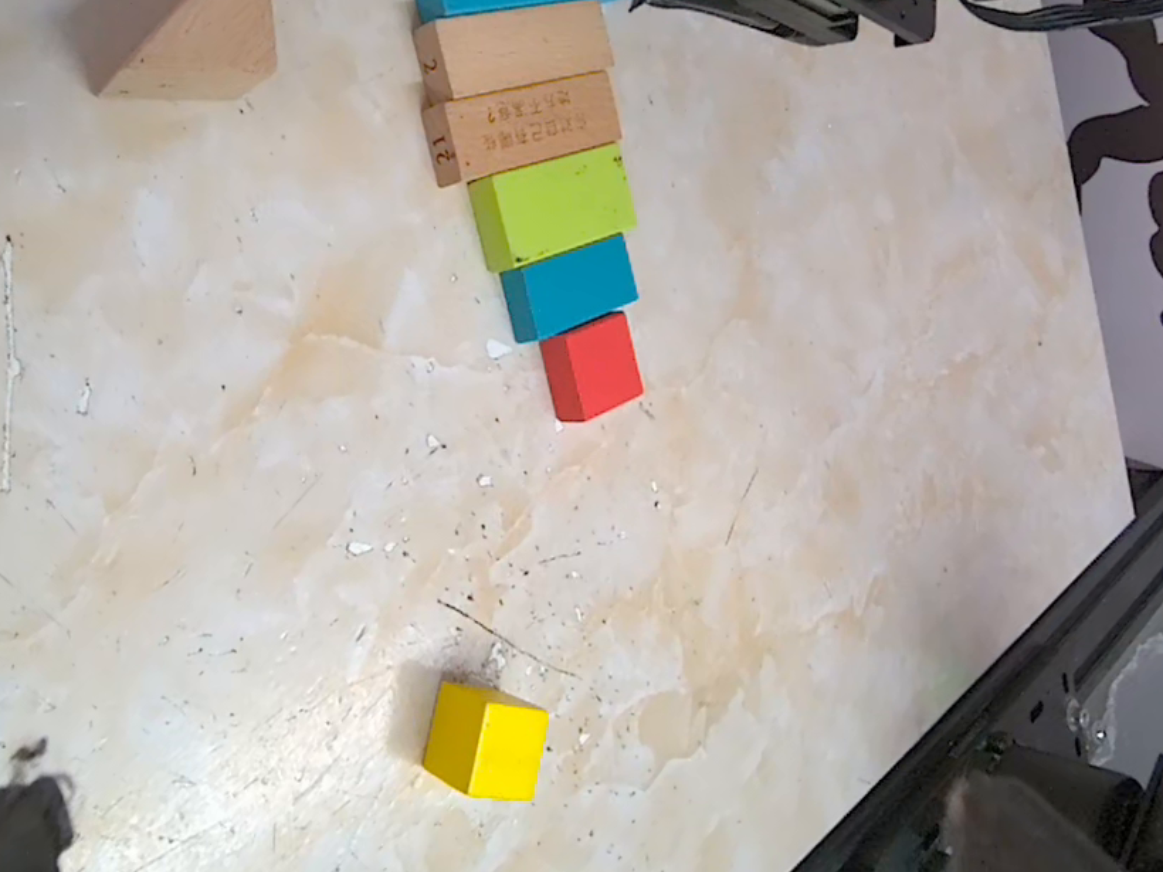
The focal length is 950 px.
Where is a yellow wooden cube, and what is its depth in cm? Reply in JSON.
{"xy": [485, 739], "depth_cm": 28.0}
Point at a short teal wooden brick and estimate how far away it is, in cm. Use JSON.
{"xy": [568, 285], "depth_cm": 32.8}
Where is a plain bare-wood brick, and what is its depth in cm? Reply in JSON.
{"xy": [512, 48], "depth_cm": 32.1}
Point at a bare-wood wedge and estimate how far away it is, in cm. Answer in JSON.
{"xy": [192, 20], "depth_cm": 24.0}
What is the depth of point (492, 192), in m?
0.31
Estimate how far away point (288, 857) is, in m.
0.27
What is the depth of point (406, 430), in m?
0.30
